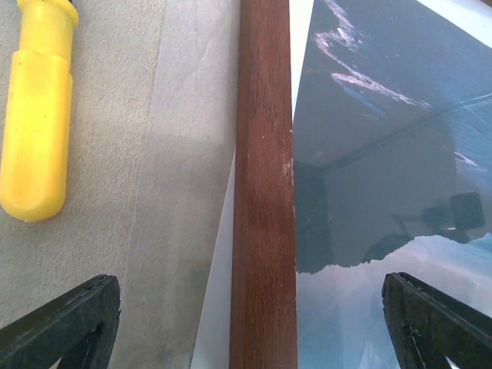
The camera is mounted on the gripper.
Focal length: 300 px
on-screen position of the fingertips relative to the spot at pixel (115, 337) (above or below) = above
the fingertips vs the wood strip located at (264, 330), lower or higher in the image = higher
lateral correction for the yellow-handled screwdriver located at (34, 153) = left
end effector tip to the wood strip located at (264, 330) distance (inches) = 0.7
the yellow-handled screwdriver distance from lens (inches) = 3.7
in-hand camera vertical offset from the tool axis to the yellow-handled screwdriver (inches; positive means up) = +1.6
